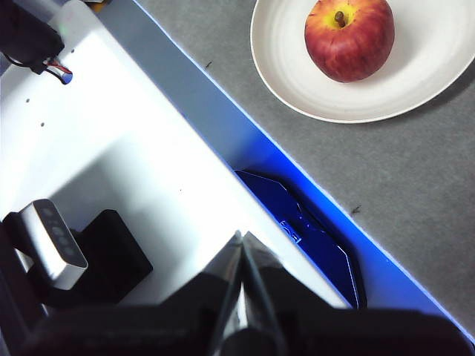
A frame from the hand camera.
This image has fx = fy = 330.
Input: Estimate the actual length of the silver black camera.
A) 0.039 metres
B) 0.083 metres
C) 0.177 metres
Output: B
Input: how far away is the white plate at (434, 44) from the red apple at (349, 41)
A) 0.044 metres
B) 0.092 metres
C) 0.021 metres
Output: B
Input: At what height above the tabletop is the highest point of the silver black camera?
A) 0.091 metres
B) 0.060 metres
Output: A
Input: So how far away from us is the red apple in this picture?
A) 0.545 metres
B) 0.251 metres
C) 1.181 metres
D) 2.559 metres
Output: B
